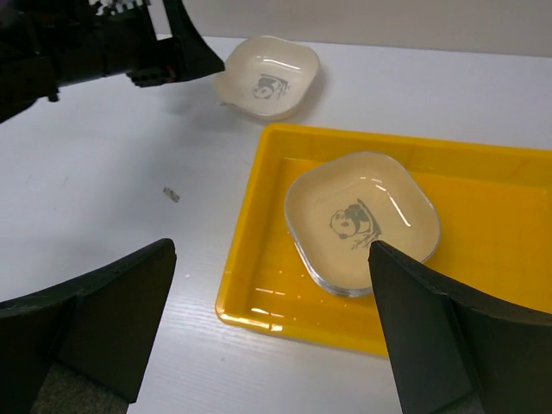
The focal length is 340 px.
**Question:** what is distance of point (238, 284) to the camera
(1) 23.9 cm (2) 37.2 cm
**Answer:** 2

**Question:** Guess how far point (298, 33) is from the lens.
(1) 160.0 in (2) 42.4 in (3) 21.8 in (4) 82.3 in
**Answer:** 3

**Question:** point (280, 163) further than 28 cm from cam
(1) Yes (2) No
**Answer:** 1

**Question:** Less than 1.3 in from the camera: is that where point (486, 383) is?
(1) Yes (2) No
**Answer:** 2

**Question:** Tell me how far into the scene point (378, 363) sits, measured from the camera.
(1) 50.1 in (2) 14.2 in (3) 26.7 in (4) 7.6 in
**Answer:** 2

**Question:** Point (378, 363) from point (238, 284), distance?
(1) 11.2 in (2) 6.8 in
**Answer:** 2

